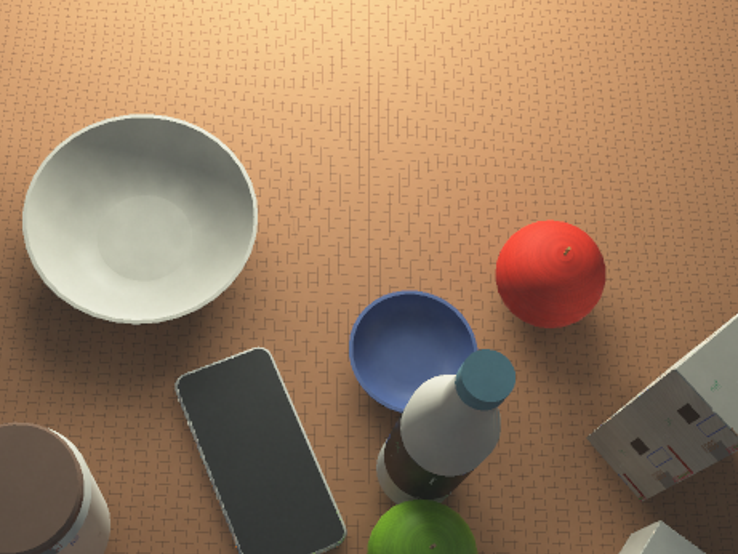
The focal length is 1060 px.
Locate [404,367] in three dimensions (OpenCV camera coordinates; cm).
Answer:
(2.7, 6.9, 81.7)

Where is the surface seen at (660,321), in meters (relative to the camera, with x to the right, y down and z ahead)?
(0.233, 0.035, 0.865)

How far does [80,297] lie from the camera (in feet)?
2.56

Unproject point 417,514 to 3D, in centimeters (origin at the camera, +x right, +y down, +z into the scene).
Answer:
(3.2, 15.9, 71.4)

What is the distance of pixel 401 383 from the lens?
812mm

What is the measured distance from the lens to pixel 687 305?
874 millimetres

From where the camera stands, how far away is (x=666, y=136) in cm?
93.5

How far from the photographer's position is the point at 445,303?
0.82 m

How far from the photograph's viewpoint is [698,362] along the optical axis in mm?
665

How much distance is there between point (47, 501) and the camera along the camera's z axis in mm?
605

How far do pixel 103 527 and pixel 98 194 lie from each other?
0.895 feet

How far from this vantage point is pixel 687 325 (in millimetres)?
866

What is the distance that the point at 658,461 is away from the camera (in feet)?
2.45

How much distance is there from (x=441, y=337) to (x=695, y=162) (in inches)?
11.21
